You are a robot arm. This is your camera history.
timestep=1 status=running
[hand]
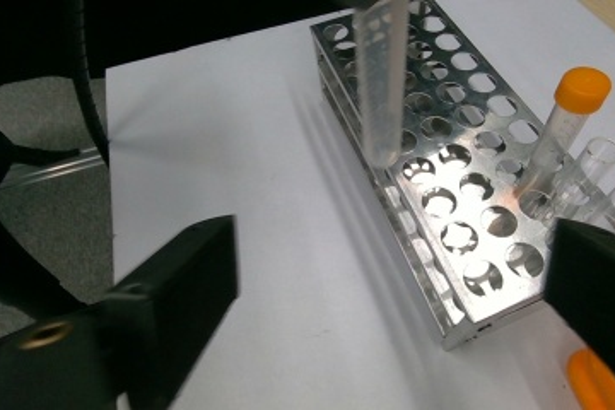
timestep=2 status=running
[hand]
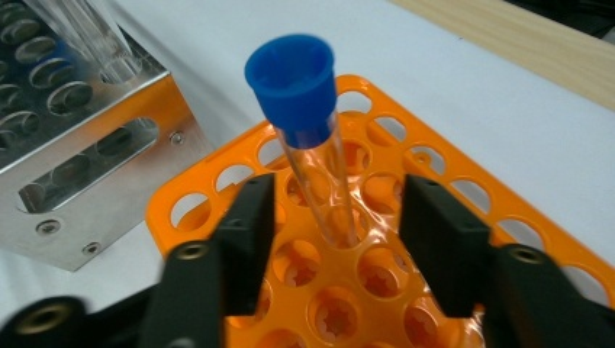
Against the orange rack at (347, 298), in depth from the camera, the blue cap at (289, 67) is closer.
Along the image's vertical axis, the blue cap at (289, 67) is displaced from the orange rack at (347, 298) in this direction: up.
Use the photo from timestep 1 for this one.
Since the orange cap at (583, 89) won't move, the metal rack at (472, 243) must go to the right in the image to meet it.
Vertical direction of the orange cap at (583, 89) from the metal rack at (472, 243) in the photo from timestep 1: up
